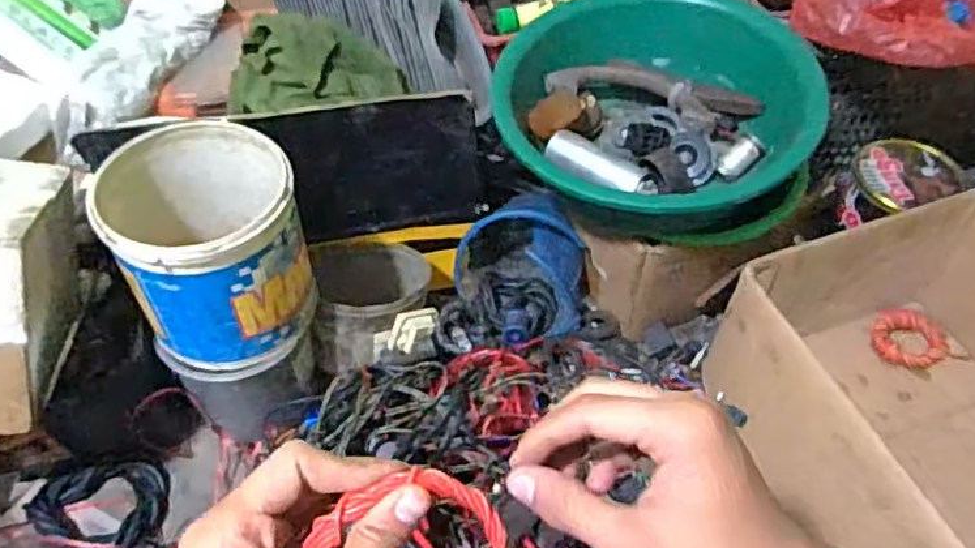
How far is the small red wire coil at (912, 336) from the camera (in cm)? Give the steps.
Edges: (870, 344), (953, 344)
True size ≈ 11.1 cm
Apparent size = 953 − 870 = 83 px
Focal length ≈ 750 px
Depth = focal length × true size / apparent size = 750 × 11.1 / 83 = 100.3 cm
